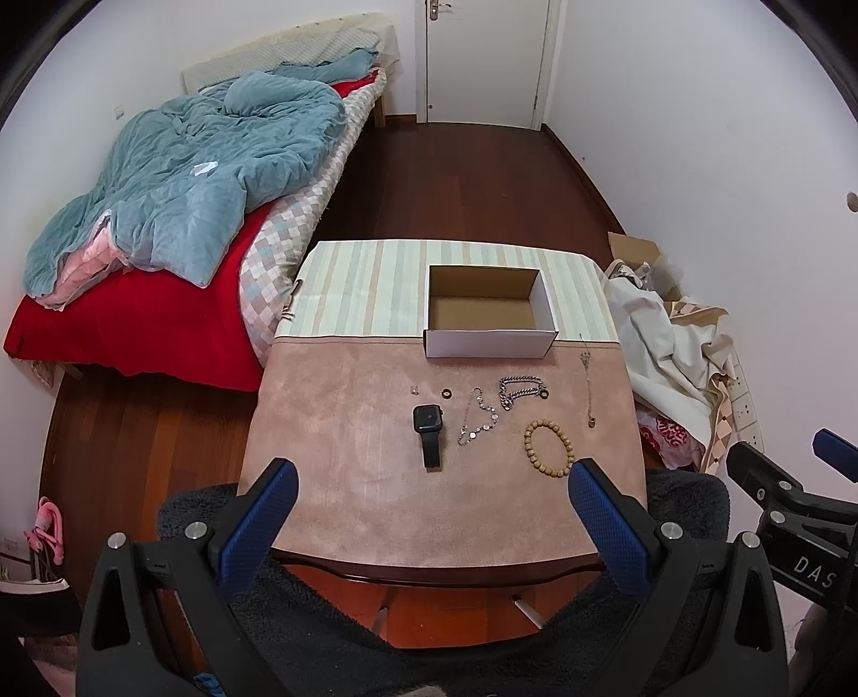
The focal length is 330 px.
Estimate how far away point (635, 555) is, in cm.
6.2
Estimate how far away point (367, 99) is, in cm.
117.3
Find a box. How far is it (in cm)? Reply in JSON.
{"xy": [481, 311], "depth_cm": 52.3}
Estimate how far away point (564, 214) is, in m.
1.398
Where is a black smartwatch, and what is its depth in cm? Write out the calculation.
Pixel: (427, 417)
Edges: (427, 405), (430, 468)
Apparent span = sqrt((430 - 427)^2 + (468 - 405)^2) = 63 px
Physical span ≈ 7.7 cm
Depth = focal length * physical span / apparent span = 330 * 7.7 / 63 = 40.3 cm
